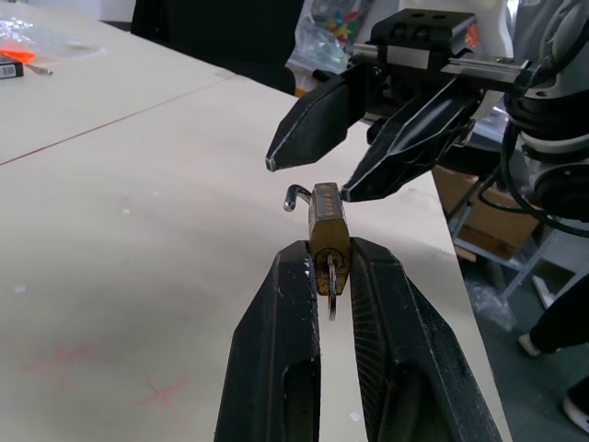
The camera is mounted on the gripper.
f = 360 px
> depth check: the spot at pixel (483, 31) vs the brass padlock located at (329, 226), which is farther
The spot at pixel (483, 31)
> What's the camera's distance to the spot at pixel (551, 67)? Report lengths in cm. Roughly is fine. Don't use digits.
Twenty centimetres
> Which is the more faraway one, the spot at pixel (322, 242) or the spot at pixel (167, 258)?
The spot at pixel (167, 258)
> Tell me: the spot at pixel (519, 198) or the spot at pixel (120, 232), which is nearer the camera?
The spot at pixel (120, 232)
